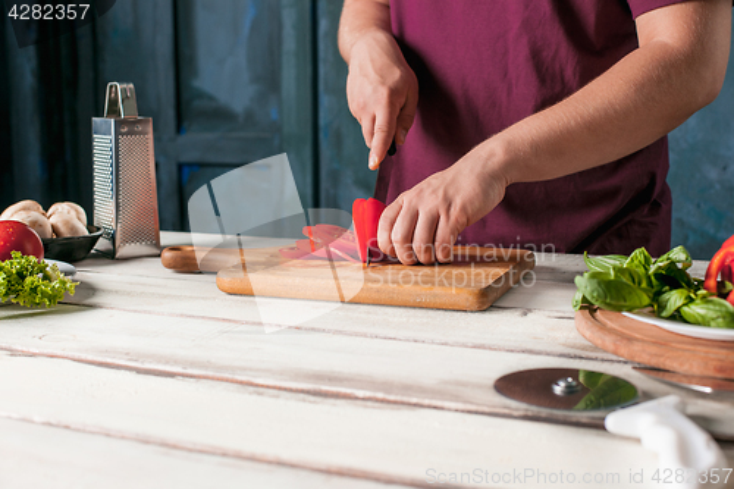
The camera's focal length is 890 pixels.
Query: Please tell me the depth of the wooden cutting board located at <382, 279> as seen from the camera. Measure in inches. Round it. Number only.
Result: 40
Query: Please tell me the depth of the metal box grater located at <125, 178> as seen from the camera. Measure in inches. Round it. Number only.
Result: 49
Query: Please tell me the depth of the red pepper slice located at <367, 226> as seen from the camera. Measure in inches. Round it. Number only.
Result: 45
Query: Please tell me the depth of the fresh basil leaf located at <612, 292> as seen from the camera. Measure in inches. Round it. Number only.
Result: 33
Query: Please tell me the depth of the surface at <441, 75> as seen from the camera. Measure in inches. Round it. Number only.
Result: 56
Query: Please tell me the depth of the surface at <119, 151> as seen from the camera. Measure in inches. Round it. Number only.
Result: 48
